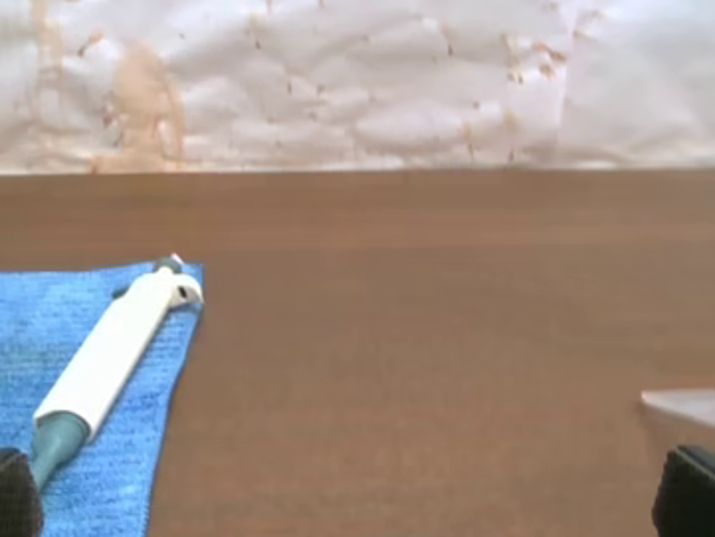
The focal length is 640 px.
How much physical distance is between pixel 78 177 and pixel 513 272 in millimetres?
402

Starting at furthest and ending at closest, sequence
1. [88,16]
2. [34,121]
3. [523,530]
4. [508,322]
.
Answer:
[34,121]
[88,16]
[508,322]
[523,530]

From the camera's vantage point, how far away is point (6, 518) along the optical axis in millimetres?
92

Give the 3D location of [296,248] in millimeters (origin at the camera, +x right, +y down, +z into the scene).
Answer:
(-47, -15, 491)

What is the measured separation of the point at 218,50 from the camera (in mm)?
560

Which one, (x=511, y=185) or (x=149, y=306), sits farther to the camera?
(x=511, y=185)

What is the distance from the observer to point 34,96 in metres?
0.560

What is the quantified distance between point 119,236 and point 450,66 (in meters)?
0.329

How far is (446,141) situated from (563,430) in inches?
13.79

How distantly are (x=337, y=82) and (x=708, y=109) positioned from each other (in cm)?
36.7

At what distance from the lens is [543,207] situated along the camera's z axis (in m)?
0.568

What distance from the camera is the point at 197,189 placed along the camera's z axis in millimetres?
577

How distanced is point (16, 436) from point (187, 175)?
1.102ft

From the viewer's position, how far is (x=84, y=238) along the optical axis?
490mm

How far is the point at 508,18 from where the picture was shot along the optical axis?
0.573 meters

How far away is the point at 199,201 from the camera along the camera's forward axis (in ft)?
1.827

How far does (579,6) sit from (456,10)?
4.40 inches

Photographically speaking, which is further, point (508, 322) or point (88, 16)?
point (88, 16)

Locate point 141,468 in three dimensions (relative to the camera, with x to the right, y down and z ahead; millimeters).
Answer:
(-102, 95, 302)

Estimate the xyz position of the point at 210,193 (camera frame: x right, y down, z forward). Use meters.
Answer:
(-0.131, -0.067, 0.570)

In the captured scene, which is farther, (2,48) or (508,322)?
(2,48)

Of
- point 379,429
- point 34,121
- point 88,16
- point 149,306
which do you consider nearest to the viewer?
point 379,429

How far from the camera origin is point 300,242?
50.0 cm
